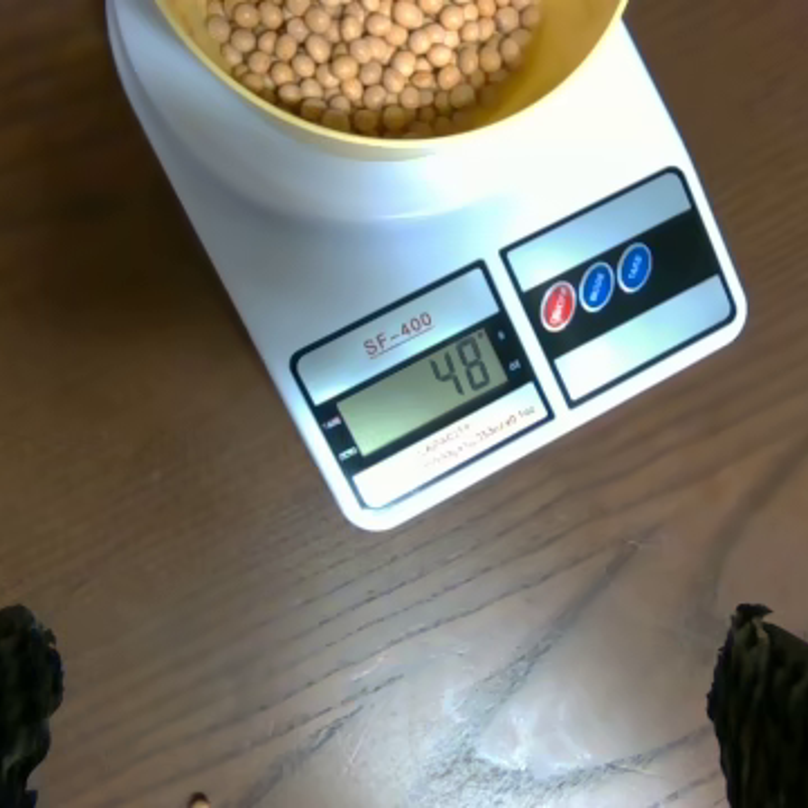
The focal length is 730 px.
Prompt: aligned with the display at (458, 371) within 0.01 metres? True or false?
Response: False

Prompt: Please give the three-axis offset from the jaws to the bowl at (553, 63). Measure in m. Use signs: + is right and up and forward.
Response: [0.040, 0.069, 0.130]

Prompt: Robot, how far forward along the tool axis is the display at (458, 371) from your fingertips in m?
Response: 0.138

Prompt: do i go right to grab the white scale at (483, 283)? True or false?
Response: True

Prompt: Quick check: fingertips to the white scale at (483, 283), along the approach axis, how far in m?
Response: 0.149

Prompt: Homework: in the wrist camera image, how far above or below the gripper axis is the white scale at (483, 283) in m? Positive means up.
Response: 0.006

